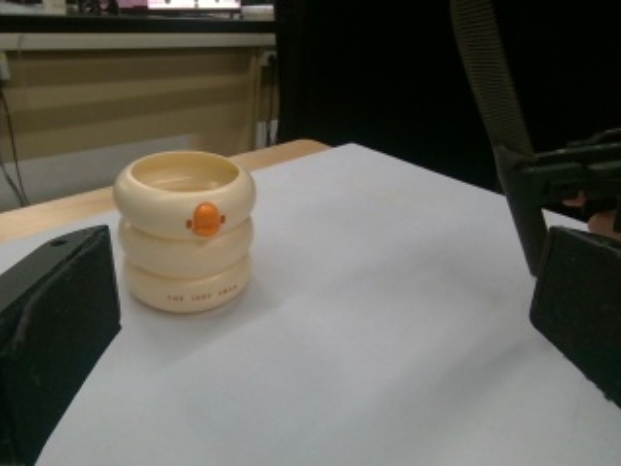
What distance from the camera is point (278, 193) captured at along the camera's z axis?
0.527m

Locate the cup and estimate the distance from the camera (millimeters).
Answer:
(183, 232), 272 millimeters

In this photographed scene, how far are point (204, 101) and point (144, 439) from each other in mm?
1765

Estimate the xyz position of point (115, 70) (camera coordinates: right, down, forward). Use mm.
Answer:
(-714, -593, 1482)

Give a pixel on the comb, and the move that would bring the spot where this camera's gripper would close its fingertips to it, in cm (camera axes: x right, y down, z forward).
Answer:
(495, 107), offset (10.9, -8.3, 14.7)

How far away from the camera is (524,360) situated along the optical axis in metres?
0.322

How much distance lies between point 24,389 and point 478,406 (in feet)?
0.919

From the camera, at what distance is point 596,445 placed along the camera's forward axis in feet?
0.867

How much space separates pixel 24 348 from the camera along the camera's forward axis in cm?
5.8

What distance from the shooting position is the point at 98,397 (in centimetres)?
24.4

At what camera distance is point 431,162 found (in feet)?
4.466

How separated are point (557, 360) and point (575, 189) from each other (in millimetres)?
134

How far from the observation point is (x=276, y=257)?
400mm

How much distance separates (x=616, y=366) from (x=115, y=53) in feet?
5.610

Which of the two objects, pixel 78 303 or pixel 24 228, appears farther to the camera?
pixel 24 228

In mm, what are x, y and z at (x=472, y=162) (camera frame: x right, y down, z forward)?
(469, -207, 1266)

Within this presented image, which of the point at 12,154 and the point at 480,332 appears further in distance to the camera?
the point at 12,154

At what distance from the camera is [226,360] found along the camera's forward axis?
11.11 inches

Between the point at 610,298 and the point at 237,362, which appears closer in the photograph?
the point at 610,298
